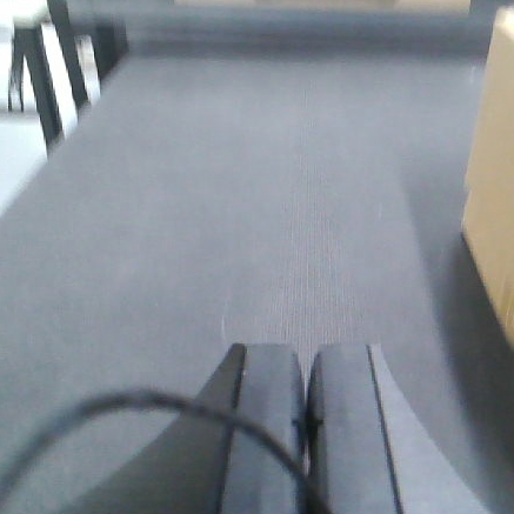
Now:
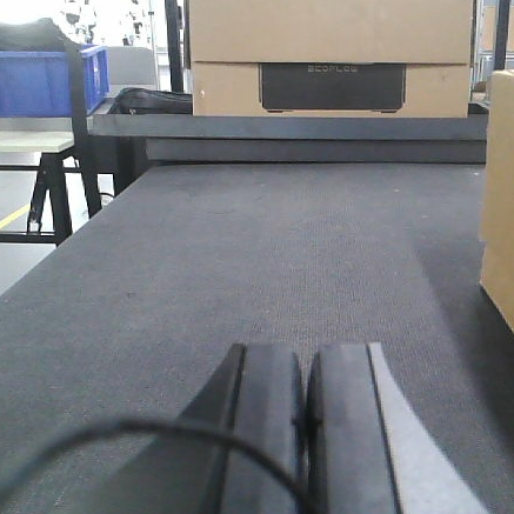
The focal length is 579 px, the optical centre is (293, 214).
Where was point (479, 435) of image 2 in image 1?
[444, 405]
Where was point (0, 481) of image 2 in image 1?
[14, 450]
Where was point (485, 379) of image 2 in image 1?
[455, 342]
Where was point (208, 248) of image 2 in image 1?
[196, 172]
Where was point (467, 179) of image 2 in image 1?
[462, 86]
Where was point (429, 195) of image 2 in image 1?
[422, 103]
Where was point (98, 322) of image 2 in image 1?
[90, 266]
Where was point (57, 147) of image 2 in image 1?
[31, 19]
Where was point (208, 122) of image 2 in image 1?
[191, 9]
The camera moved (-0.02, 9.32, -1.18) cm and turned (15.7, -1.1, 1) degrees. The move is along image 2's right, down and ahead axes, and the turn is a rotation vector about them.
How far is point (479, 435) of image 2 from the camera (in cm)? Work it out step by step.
Match in image 1: (444, 405)
Lens distortion: small
With the camera's turn undone = (444, 405) rotated by (-15.7, 1.1, -1) degrees = (484, 602)
Shift in y = 602 - 435 = 167 px
Pixels from centre = 602 - 214 = 388 px
Depth = (focal length * move down - pixels from centre * move ahead) / shift = (579 * 9.32 - 388 * (-1.18)) / 167 = (5396.28 - (-457.84)) / 167 = 5854.12 / 167 = 35.1 cm
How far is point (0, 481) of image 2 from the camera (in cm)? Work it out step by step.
Match in image 1: (14, 450)
Lens distortion: small
With the camera's turn undone = (14, 450) rotated by (-15.7, 1.1, -1) degrees = (-13, 667)
Shift in y = 667 - 481 = 186 px
Pixels from centre = 667 - 214 = 453 px
Depth = (focal length * move down - pixels from centre * move ahead) / shift = (579 * 9.32 - 453 * (-1.18)) / 186 = (5396.28 - (-534.54)) / 186 = 5930.82 / 186 = 31.9 cm
